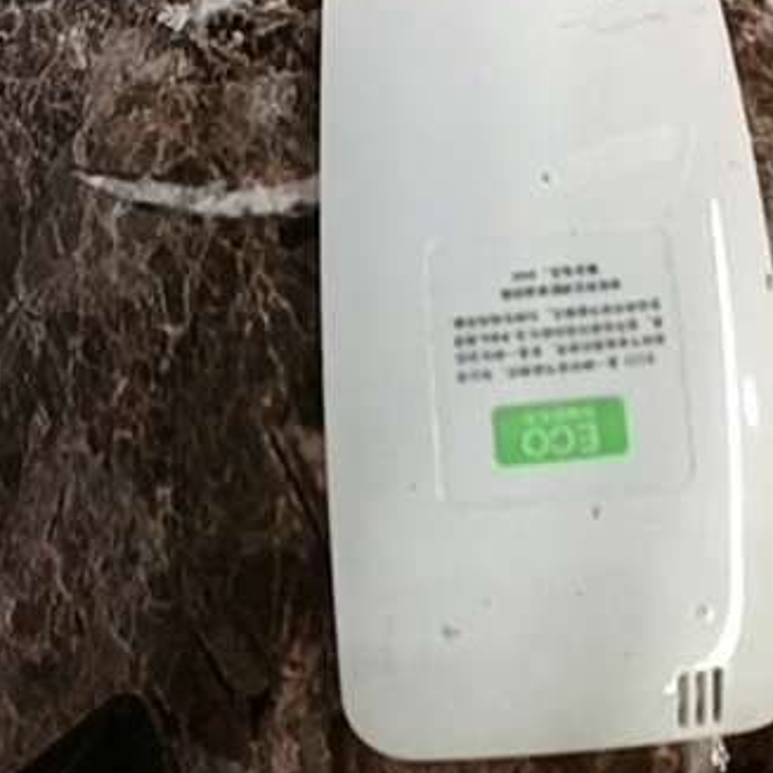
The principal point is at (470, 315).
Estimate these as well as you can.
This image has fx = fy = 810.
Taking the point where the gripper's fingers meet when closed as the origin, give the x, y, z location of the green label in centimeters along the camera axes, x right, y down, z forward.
[0.9, -4.1, -0.4]
